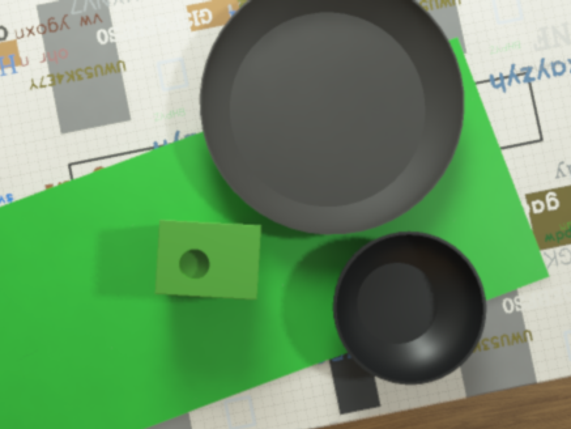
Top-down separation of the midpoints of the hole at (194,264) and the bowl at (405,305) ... 6.4 inches
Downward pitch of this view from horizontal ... 84°
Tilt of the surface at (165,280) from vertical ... 90°
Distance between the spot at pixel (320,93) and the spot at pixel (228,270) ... 6.6 inches
